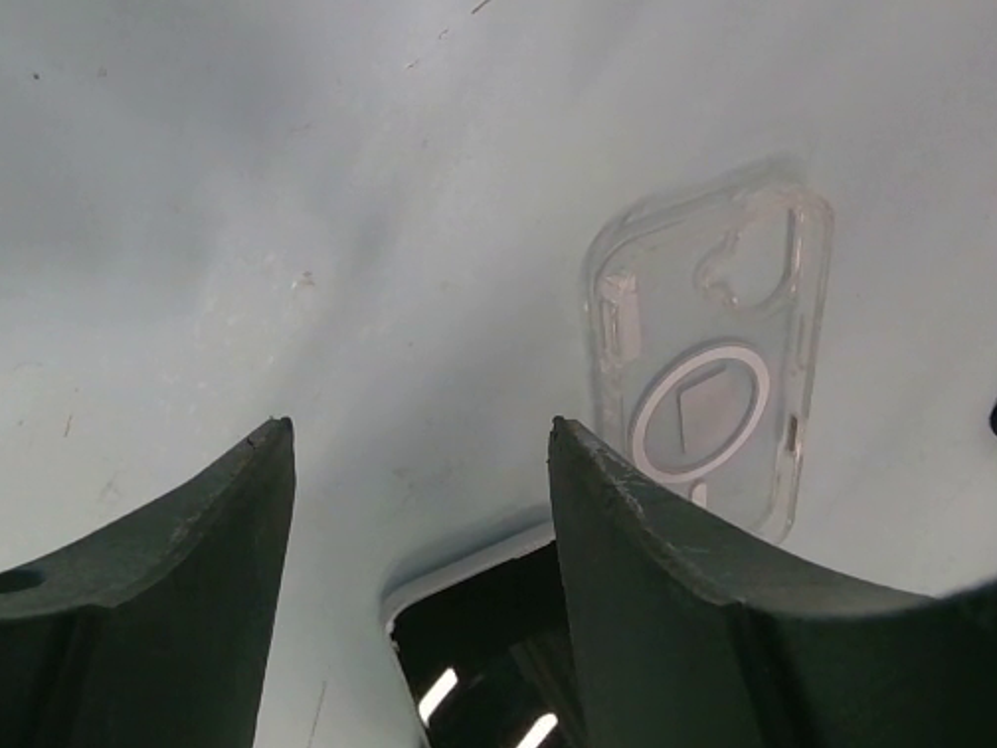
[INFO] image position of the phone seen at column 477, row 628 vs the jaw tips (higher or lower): lower
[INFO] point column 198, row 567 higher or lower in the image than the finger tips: lower
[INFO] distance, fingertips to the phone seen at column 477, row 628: 125 millimeters
